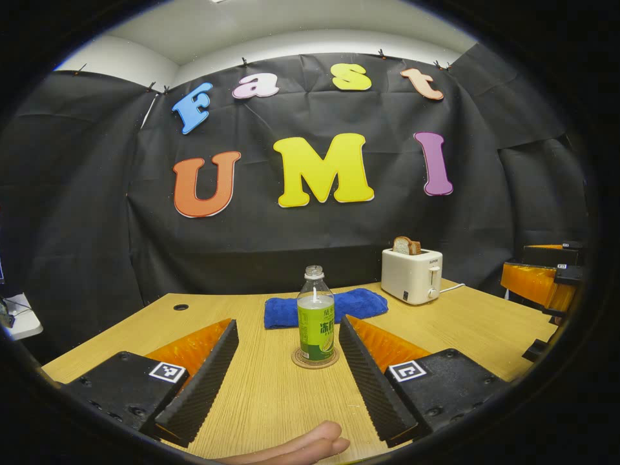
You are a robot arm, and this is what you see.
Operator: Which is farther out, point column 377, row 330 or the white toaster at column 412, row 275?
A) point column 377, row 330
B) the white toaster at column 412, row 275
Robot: B)
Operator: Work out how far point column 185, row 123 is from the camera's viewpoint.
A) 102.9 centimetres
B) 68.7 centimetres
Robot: B)
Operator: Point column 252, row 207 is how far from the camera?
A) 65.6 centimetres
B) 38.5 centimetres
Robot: A)
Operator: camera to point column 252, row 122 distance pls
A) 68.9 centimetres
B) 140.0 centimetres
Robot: A)
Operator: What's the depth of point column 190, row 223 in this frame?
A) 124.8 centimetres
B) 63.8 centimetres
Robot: B)
